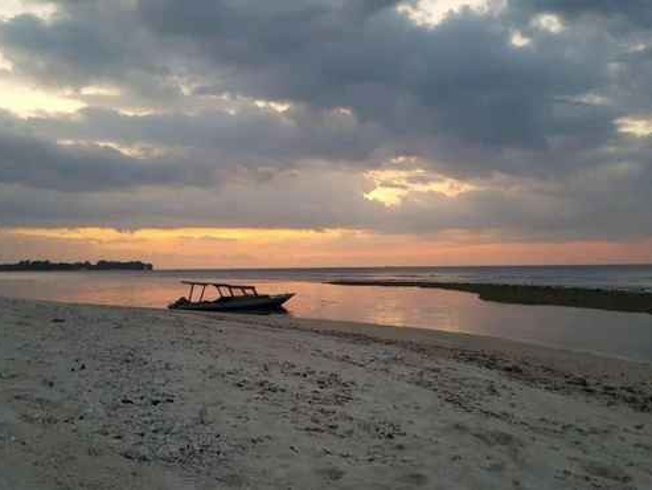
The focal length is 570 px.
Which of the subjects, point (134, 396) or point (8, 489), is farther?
point (134, 396)

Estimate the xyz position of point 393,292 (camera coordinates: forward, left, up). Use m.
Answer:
(65.83, -7.83, -5.49)

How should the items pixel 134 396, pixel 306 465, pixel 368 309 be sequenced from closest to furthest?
1. pixel 306 465
2. pixel 134 396
3. pixel 368 309

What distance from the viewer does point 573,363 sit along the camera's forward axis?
56.1 ft

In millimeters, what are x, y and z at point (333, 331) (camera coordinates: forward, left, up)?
(23403, -328, -3585)

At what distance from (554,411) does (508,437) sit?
2.44 metres

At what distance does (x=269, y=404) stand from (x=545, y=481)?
4.24m

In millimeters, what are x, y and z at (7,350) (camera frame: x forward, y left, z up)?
(11160, 6244, -2067)

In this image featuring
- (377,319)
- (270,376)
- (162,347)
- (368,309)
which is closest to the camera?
(270,376)

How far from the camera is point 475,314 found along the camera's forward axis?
36.4 meters

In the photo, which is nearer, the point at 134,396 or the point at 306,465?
the point at 306,465

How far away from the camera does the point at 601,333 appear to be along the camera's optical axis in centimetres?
2634

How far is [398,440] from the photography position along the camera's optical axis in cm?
828

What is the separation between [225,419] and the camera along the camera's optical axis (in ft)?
27.1

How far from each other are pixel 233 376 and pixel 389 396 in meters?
2.98

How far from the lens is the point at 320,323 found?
92.2ft

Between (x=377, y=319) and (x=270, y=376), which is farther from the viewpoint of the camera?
(x=377, y=319)

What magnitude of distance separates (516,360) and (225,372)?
990cm

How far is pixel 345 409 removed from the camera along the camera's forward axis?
9450 millimetres

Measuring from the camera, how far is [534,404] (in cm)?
1108

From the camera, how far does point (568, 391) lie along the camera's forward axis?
1291cm

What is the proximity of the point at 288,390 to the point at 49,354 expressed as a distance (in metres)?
4.88

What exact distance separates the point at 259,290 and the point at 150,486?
2736 inches
